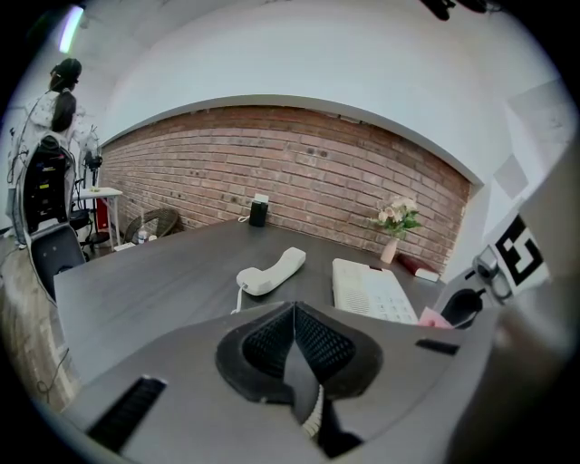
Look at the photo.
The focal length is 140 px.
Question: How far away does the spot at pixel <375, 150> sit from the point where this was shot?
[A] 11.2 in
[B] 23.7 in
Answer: [B]

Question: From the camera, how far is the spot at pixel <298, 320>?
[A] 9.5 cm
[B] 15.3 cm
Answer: [A]

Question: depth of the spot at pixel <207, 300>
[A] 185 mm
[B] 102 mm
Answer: [A]

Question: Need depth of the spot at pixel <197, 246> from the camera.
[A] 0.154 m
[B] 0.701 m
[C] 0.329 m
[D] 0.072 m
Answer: [C]

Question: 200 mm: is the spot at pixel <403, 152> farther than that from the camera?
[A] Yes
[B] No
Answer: [A]

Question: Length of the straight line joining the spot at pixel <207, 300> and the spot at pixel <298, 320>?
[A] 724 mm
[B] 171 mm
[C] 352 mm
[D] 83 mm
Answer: [B]

